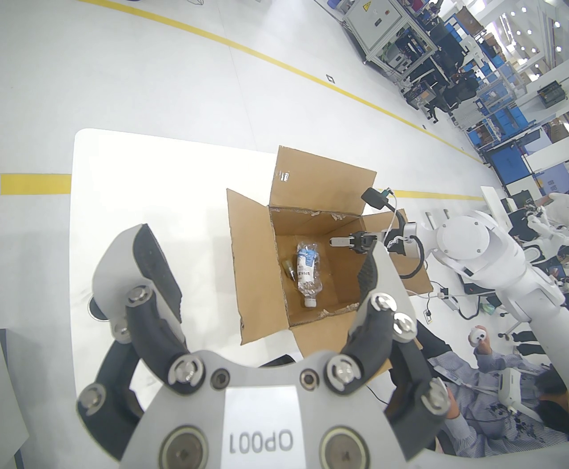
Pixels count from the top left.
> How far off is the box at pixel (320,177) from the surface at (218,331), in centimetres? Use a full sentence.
A string stretched from the surface at (218,331) to the box at pixel (320,177) would measure 39.9 cm.
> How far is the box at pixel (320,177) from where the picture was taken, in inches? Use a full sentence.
From the viewpoint of this photo, the box at pixel (320,177) is 18.0 in away.
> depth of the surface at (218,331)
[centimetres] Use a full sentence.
The z-distance from the camera to the surface at (218,331) is 45.6 cm.
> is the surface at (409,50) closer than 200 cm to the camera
no
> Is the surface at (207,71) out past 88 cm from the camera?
yes
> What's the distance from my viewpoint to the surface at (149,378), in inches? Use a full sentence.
Seen from the camera, the surface at (149,378) lies at a depth of 14.3 in.
